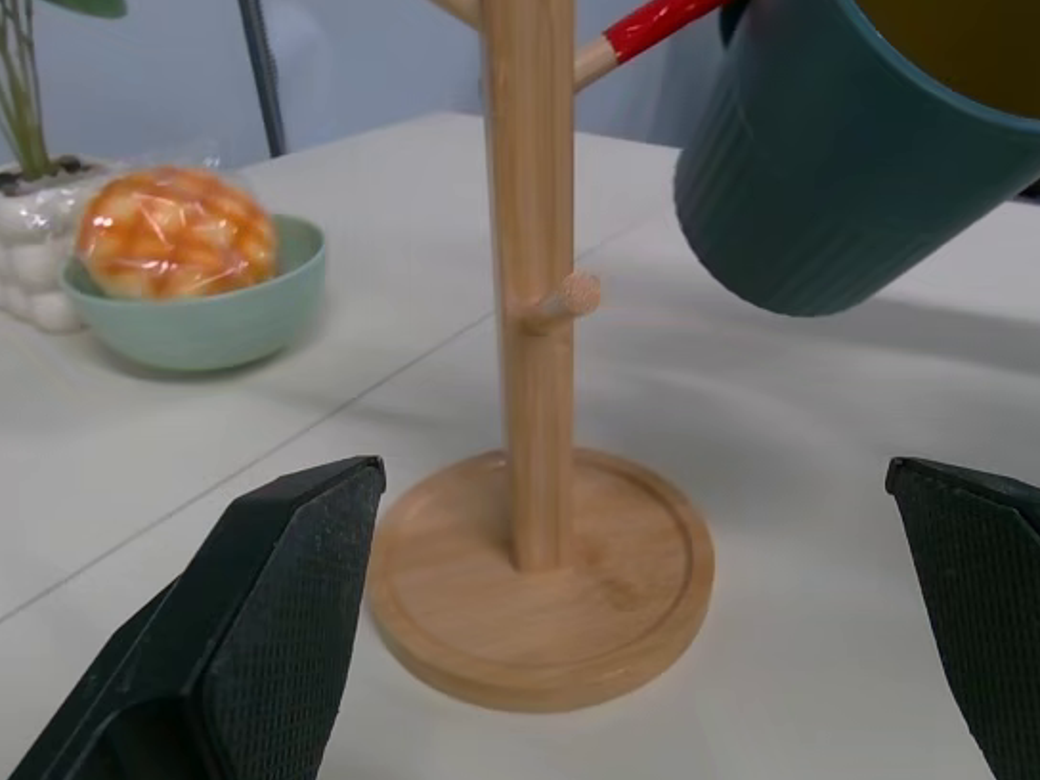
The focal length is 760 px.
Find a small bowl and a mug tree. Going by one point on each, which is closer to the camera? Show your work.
Small bowl: pixel (197, 314), depth ~ 36.0 cm
Mug tree: pixel (534, 278), depth ~ 21.2 cm
Depths: 21.2 < 36.0
Answer: mug tree
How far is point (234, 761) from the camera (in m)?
0.061
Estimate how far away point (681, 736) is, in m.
0.231
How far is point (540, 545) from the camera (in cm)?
26.9
